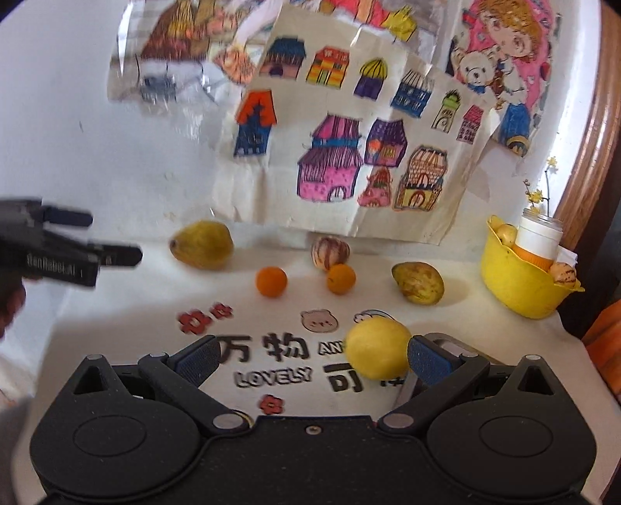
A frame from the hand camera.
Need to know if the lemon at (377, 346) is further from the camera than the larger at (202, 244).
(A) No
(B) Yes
(A)
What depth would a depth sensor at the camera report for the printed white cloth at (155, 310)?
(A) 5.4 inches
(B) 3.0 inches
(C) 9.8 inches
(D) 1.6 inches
(C)
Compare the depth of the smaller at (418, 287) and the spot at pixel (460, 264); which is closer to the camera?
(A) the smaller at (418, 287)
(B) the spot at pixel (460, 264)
(A)
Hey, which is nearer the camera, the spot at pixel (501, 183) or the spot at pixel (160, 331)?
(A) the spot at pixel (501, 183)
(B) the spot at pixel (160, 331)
(B)
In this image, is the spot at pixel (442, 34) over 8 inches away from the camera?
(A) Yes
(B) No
(A)
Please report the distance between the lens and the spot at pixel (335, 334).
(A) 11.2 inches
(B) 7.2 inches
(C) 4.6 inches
(A)
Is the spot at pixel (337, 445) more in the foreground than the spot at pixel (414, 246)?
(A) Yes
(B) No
(A)
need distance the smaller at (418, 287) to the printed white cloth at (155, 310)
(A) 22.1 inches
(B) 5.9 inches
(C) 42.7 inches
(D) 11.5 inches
(D)
